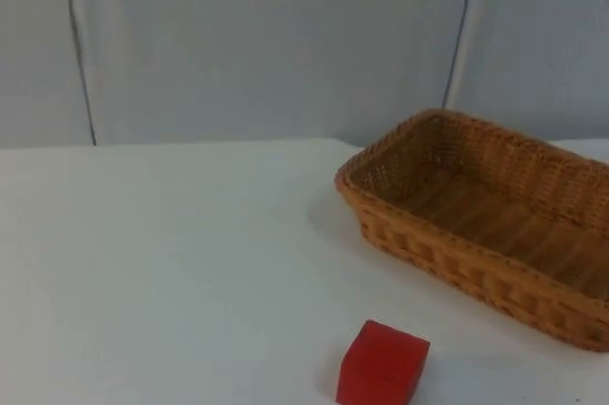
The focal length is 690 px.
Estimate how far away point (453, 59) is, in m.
0.755
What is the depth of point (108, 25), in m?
0.693
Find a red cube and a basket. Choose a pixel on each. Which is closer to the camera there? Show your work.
Red cube: pixel (382, 366), depth ≈ 48.6 cm
Basket: pixel (494, 210), depth ≈ 68.6 cm
Compare the depths: 48.6 < 68.6
Closer to the camera: red cube
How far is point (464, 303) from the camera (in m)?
0.606
